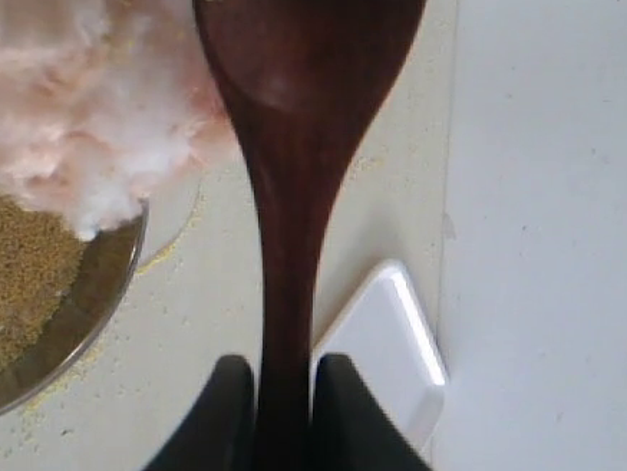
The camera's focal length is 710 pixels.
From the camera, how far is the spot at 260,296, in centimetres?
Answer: Around 42.1 centimetres.
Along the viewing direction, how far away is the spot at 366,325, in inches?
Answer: Estimated at 20.2 inches.
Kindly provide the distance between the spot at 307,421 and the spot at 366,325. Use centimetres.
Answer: About 41.1 centimetres apart.
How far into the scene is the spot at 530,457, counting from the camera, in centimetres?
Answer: 58.3 centimetres.
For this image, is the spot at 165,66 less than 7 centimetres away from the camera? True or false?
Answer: false
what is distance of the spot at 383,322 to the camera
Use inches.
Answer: Maybe 20.9 inches.
